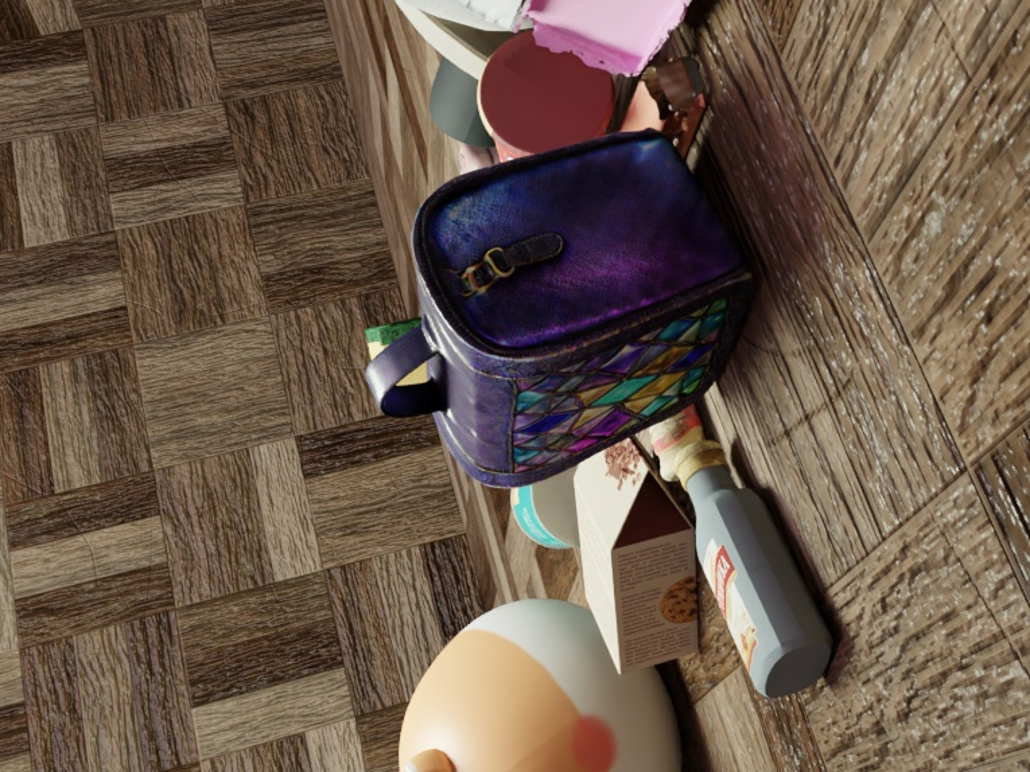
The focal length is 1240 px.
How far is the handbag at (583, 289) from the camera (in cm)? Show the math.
Endpoints: (371, 396), (720, 218)
Physical size: about 24.1 cm
Size in the image = sqrt((720 - 371)^2 + (396 - 218)^2) = 392 px
Distance = focal length * physical size / size in the image = 1240 * 24.1 / 392 = 76.2 cm
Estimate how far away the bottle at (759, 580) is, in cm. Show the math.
Endpoints: (699, 470), (804, 687)
Physical size: about 15.2 cm
Size in the image = sqrt((804 - 699)^2 + (687 - 470)^2) = 241 px
Distance = focal length * physical size / size in the image = 1240 * 15.2 / 241 = 78.2 cm
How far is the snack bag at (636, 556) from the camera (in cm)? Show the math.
Endpoints: (620, 443), (655, 666)
Physical size: about 18.4 cm
Size in the image = sqrt((655 - 620)^2 + (666 - 443)^2) = 226 px
Distance = focal length * physical size / size in the image = 1240 * 18.4 / 226 = 101.0 cm
